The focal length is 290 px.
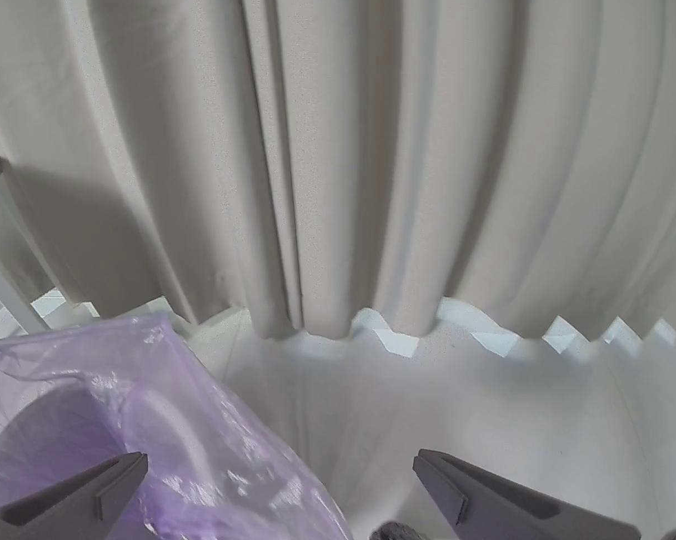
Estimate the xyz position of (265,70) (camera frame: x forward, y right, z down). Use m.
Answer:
(0.259, -0.063, -0.204)

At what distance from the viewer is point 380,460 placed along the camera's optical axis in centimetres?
35.2

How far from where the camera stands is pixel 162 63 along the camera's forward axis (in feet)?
0.918

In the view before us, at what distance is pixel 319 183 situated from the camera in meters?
0.328

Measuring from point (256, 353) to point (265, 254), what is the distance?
0.205m

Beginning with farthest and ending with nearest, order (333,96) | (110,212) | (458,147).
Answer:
(110,212)
(458,147)
(333,96)

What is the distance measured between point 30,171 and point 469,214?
0.652 meters

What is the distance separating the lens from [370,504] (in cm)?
30.2

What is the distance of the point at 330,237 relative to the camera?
1.206 feet

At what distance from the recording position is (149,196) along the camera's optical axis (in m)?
0.342

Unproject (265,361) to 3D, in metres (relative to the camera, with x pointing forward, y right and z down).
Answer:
(0.476, -0.125, 0.160)

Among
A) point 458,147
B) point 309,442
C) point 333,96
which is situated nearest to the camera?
point 333,96

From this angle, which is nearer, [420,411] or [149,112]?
[149,112]

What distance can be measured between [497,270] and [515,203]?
0.125 metres

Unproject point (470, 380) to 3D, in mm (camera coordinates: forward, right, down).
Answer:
(464, 237, 182)

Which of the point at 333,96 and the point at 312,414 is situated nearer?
the point at 333,96

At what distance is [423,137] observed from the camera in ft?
1.095

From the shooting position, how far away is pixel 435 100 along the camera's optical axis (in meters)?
0.297

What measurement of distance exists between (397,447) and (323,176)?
37.5 cm

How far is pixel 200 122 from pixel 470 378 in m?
0.576

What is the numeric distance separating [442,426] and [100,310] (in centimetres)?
69.7

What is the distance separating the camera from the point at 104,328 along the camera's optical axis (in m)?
0.151

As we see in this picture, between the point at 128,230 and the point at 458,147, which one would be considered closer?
the point at 458,147
